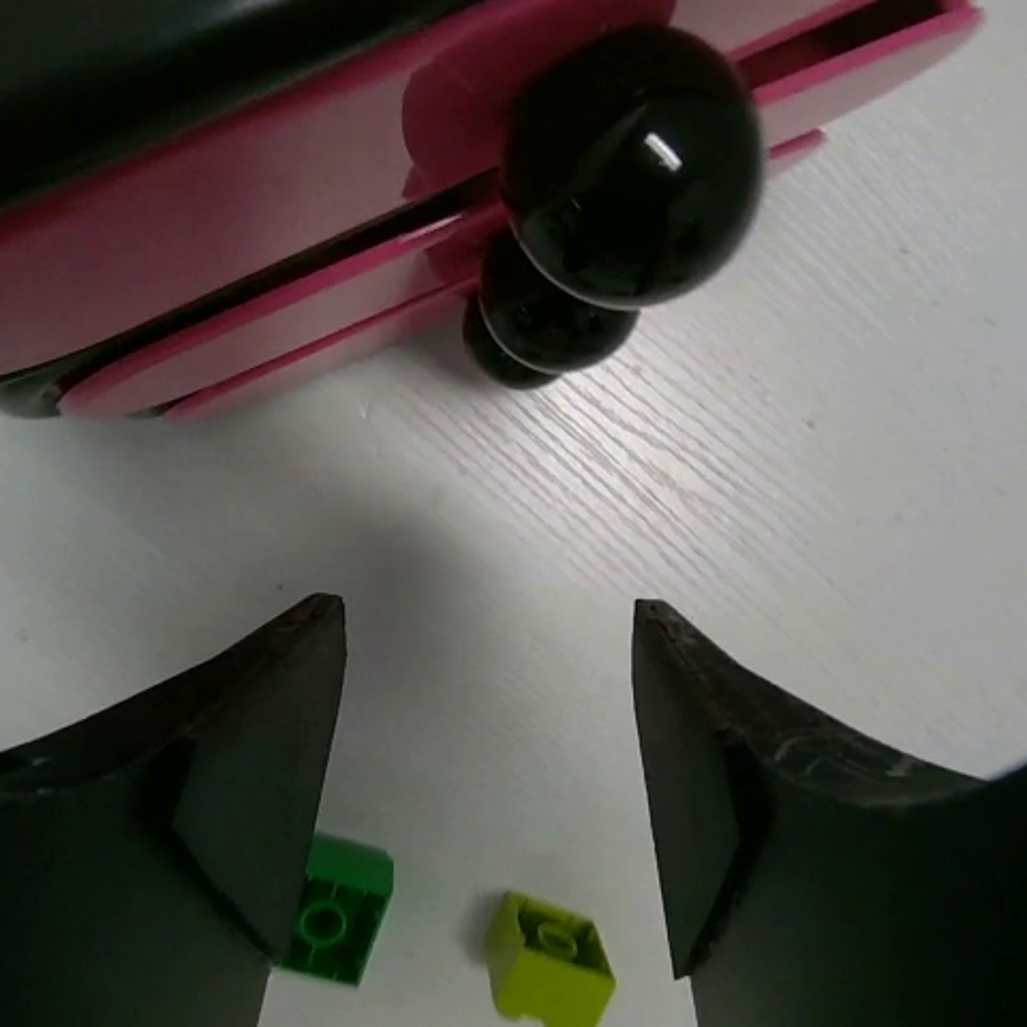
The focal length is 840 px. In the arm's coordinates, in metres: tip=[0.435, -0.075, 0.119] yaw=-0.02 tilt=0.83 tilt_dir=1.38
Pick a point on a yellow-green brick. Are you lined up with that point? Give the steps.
Yellow-green brick: at (546, 957)
Spot straight below the gripper: (437, 553)
Gap right in the image ~ 0.027 m
Gap up in the image ~ -0.113 m
Image right, in the arm's axes = (cos(yaw), sin(yaw)) = (cos(-0.02), sin(-0.02)) = (1.000, -0.020)
Image up, in the arm's axes = (-sin(yaw), cos(yaw)) = (0.020, 1.000)
Move = gap right * image right + gap up * image up = 0.027 * (1.000, -0.020) + (-0.113) * (0.020, 1.000) = (0.025, -0.114) m
Goal = tip + move = (0.435, -0.075) + (0.025, -0.114) = (0.460, -0.189) m
Distance to move = sqrt(0.025**2 + (-0.114)**2) = 0.117 m
Lined up (within 0.02 m)? 0.117 >= 0.02, so no
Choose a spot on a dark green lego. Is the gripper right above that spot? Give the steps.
Dark green lego: at (347, 888)
Spot straight below the gripper: (437, 553)
Gap right in the image ~ -0.028 m
Gap up in the image ~ -0.095 m
Image right, in the arm's axes = (cos(yaw), sin(yaw)) = (cos(-0.02), sin(-0.02)) = (1.000, -0.020)
Image up, in the arm's axes = (-sin(yaw), cos(yaw)) = (0.020, 1.000)
Move = gap right * image right + gap up * image up = -0.028 * (1.000, -0.020) + (-0.095) * (0.020, 1.000) = (-0.030, -0.094) m
Goal = tip + move = (0.435, -0.075) + (-0.030, -0.094) = (0.405, -0.169) m
Distance to move = sqrt((-0.030)**2 + (-0.094)**2) = 0.099 m
Lined up (within 0.02 m)? 0.099 >= 0.02, so no
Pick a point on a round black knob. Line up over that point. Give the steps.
Round black knob: at (632, 161)
Spot straight below the gripper: (437, 553)
Gap right in the image ~ 0.007 m
Gap up in the image ~ 0.059 m
Image right, in the arm's axes = (cos(yaw), sin(yaw)) = (cos(-0.02), sin(-0.02)) = (1.000, -0.020)
Image up, in the arm's axes = (-sin(yaw), cos(yaw)) = (0.020, 1.000)
Move = gap right * image right + gap up * image up = 0.007 * (1.000, -0.020) + 0.059 * (0.020, 1.000) = (0.008, 0.059) m
Goal = tip + move = (0.435, -0.075) + (0.008, 0.059) = (0.443, -0.016) m
Distance to move = sqrt(0.008**2 + 0.059**2) = 0.060 m
Lined up before moving (within 0.02 m)? 0.060 >= 0.02, so no
